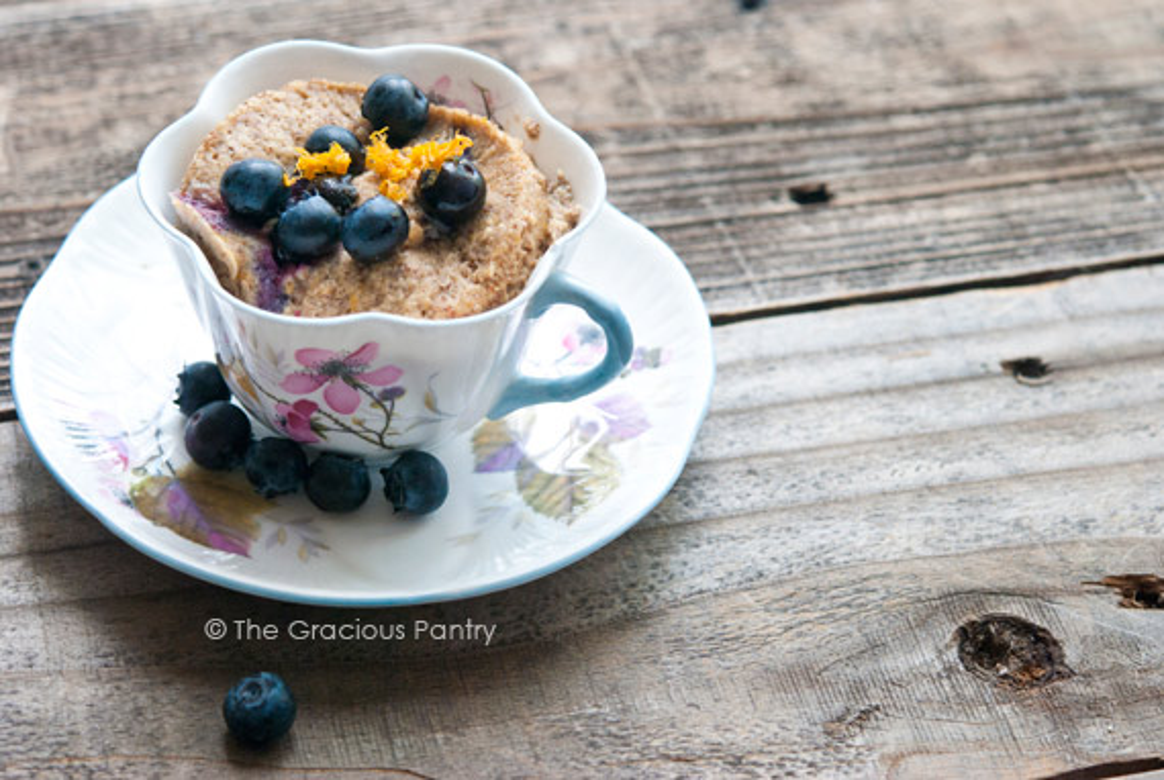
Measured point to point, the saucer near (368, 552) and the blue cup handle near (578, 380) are 5.6 centimeters apart.
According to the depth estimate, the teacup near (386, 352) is 36.3 centimeters from the camera.
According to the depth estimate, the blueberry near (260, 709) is 35.6 centimeters from the camera.
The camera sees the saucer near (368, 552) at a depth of 37.9 centimeters.
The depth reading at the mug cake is 36.8 centimeters.
